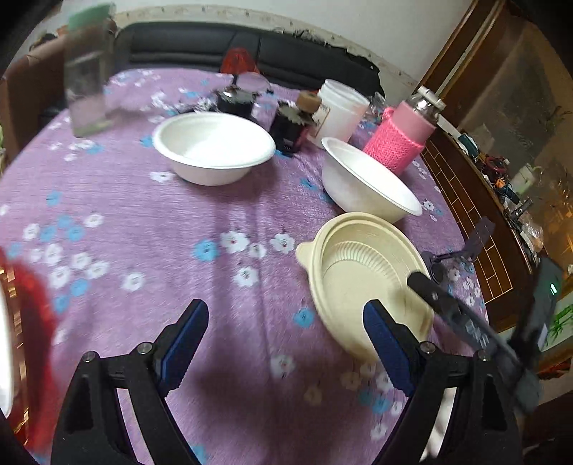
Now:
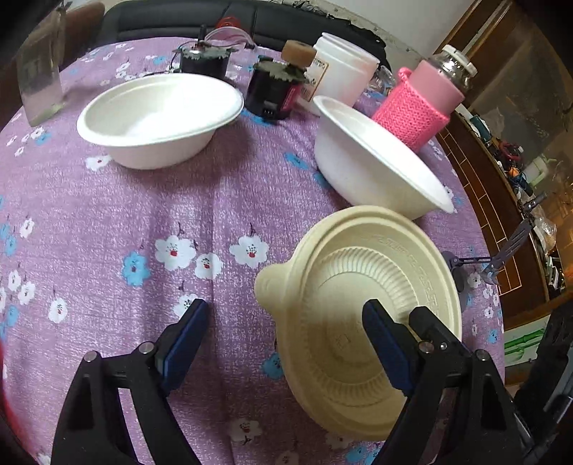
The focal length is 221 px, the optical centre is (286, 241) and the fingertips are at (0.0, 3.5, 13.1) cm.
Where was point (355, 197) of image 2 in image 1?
[350, 209]
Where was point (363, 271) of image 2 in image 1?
[358, 259]
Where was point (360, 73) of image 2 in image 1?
[354, 114]
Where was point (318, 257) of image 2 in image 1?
[327, 246]
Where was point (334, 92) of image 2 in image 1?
[335, 131]
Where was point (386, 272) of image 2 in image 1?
[375, 261]
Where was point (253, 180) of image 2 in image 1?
[281, 197]
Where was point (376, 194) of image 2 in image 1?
[364, 206]
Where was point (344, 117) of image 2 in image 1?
[342, 152]
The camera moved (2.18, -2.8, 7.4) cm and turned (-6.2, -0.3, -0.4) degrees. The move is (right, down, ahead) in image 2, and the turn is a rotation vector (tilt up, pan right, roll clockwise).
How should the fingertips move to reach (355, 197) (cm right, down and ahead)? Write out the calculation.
Same point in image 1: (350, 209)
Lens distortion: too large to triangulate
Depth by eye ~ 15.1 cm
Right of the camera ~ 5.0 cm
Down from the camera ~ -3.1 cm
Offset = (right, down, depth) - fingertips = (5.0, -3.1, 15.1) - (0.0, 3.5, 13.1) = (5.0, -6.6, 2.0) cm
If I closed now, would that point be between the fingertips? no
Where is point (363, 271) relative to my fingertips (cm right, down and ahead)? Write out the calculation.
Same point in image 1: (358, 259)
Lens distortion: small
Without the rotation = (358, 259) rotated by (6.2, 0.3, 0.4) degrees = (359, 236)
Parallax in y = 236 - 271 = -35 px
Pixels from centre = 236 - 241 = -5 px
Depth = (focal length * move down - pixels from centre * move ahead) / parallax = (221 * (-2.8) - (-5) * 7.4) / (-35) = (-618.8 - (-37)) / (-35) = -581.8 / (-35) = 16.6 cm
Right of the camera ~ 6.1 cm
Down from the camera ~ 2.4 cm
Offset = (right, down, depth) - fingertips = (6.1, 2.4, 16.6) - (0.0, 3.5, 13.1) = (6.1, -1.1, 3.5) cm
If I closed now, would that point be between the fingertips? no
